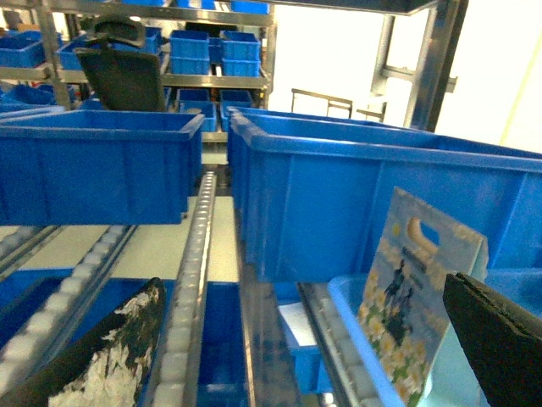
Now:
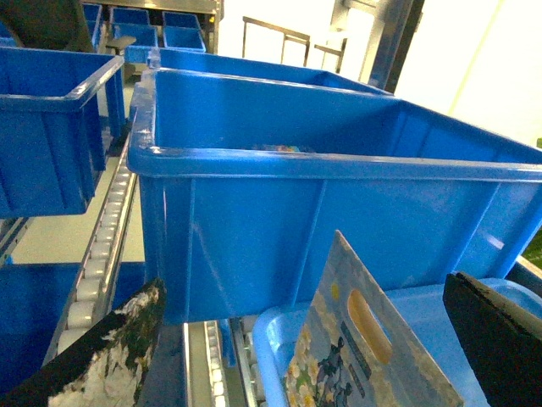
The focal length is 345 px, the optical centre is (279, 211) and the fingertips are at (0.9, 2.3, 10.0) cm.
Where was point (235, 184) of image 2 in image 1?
[320, 161]
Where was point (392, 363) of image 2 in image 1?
[441, 249]
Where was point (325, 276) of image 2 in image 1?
[387, 223]
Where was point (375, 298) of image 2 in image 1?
[426, 213]
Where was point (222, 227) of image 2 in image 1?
[309, 198]
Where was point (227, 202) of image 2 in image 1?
[314, 175]
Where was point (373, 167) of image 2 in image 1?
[420, 153]
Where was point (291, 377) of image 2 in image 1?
[362, 317]
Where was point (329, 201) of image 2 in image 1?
[385, 181]
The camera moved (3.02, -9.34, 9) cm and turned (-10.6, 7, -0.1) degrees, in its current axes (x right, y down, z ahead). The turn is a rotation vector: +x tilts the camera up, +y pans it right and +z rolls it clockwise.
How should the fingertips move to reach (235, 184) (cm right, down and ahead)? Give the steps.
Match in image 1: (320, 161)
Lens distortion: small
Corrected for the turn = (320, 161) rotated by (10.6, -7, 0.1) degrees = (279, 94)
Parallax in y = 94 - 184 = -90 px
Pixels from centre = 94 - 211 = -117 px
Depth = (focal length · move down - pixels from centre · move ahead) / parallax = (345 · (-9.34) - (-117) · 9) / (-90) = (-3222.3 - (-1053)) / (-90) = -2169.3 / (-90) = 24.1 cm
Right of the camera = (x - centre x) · depth / focal length = (235 - 279) · 24.1 / 345 = -3.1 cm
Down from the camera = (y - centre y) · depth / focal length = (184 - 211) · 24.1 / 345 = -1.9 cm
From the fingertips = (right, down, depth) - fingertips = (-3.1, -1.9, 24.1) - (0.9, 2.3, 10.0) = (-4.0, -4.2, 14.1) cm
Between the fingers? no
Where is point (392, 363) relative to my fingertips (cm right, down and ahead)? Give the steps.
Match in image 1: (441, 249)
Lens distortion: small
Corrected for the turn = (441, 249) rotated by (10.6, -7, 0.1) degrees = (392, 185)
Parallax in y = 185 - 363 = -178 px
Pixels from centre = 185 - 211 = -26 px
Depth = (focal length · move down - pixels from centre · move ahead) / parallax = (345 · (-9.34) - (-26) · 9) / (-178) = (-3222.3 - (-234)) / (-178) = -2988.3 / (-178) = 16.8 cm
Right of the camera = (x - centre x) · depth / focal length = (392 - 279) · 16.8 / 345 = 5.5 cm
Down from the camera = (y - centre y) · depth / focal length = (363 - 211) · 16.8 / 345 = 7.4 cm
From the fingertips = (right, down, depth) - fingertips = (5.5, 7.4, 16.8) - (0.9, 2.3, 10.0) = (4.6, 5.1, 6.8) cm
Between the fingers? no
